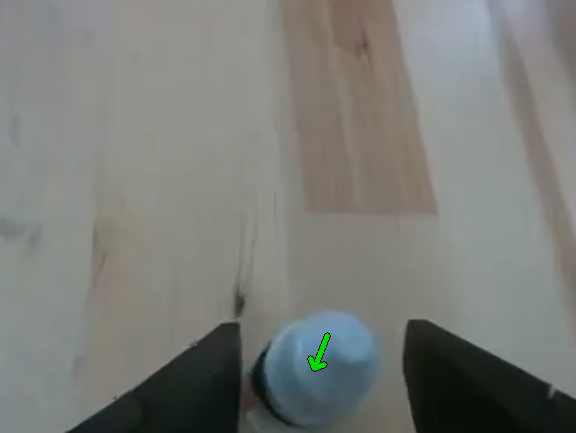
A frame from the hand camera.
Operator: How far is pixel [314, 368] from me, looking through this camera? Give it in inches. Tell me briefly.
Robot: Measured from the camera, pixel [314, 368] is 3.7 in away.
